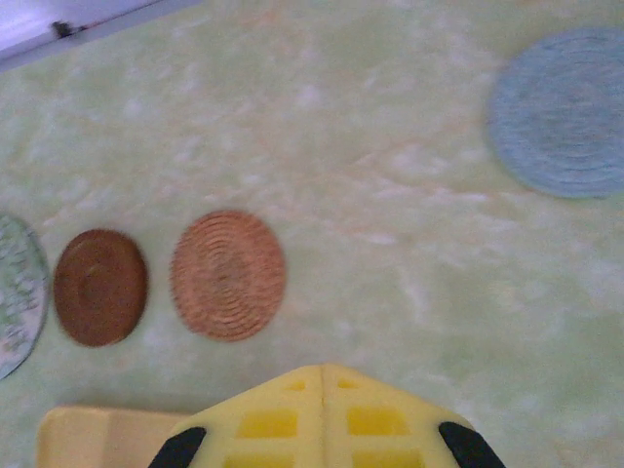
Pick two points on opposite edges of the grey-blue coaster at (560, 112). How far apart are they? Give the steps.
Actual size ≈ 10.5 cm
Edge pixels: (555, 35), (555, 194)
Size in the image = 194 - 35 = 159 px
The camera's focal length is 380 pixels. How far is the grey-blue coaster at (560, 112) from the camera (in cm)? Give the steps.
Distance from the camera = focal length × actual size / size in the image = 380 × 10.5 / 159 = 25.1 cm
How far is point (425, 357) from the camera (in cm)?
25.9
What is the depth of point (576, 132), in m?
0.24
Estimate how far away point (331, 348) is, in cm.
28.1
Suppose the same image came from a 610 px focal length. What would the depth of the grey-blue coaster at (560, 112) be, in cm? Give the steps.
Distance from the camera = focal length × actual size / size in the image = 610 × 10.5 / 159 = 40.3 cm
